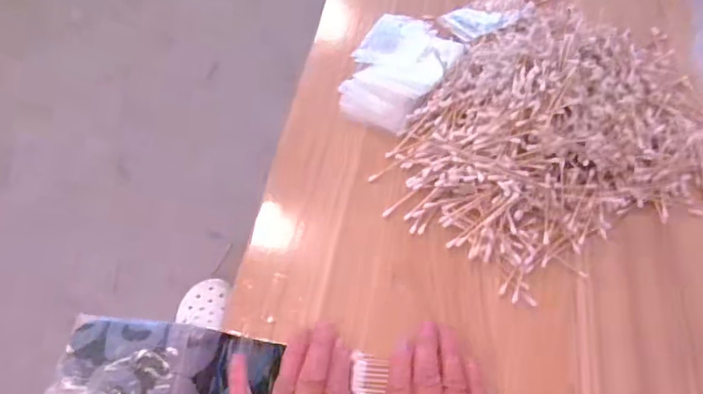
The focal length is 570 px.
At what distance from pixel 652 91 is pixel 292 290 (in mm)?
440

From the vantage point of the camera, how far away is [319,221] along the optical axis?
537mm

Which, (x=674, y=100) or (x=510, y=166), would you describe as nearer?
(x=510, y=166)

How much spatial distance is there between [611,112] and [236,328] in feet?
1.354

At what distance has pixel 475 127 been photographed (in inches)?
21.85

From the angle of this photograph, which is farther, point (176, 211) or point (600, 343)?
point (176, 211)

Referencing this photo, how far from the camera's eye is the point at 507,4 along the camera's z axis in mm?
694

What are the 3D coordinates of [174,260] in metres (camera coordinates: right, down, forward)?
(-0.331, 0.119, 1.075)

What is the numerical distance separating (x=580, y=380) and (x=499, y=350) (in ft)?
0.220

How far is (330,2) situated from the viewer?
70.5 centimetres

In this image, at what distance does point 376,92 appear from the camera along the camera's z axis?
2.003 feet

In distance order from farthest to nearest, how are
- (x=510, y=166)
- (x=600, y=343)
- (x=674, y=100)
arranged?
(x=674, y=100)
(x=510, y=166)
(x=600, y=343)

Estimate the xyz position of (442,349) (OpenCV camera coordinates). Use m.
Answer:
(0.072, 0.121, 0.454)

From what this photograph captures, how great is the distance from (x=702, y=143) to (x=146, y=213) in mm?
894

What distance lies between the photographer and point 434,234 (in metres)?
0.523

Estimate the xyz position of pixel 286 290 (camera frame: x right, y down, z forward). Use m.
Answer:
(-0.057, 0.081, 0.499)

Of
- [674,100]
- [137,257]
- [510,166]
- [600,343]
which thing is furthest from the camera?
[137,257]

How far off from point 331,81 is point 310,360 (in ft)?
1.039

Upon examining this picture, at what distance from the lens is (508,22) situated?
672 mm

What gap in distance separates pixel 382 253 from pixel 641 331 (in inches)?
9.10

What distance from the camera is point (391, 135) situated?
0.588 metres

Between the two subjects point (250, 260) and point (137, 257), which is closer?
point (250, 260)

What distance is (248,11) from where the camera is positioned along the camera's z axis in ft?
4.313
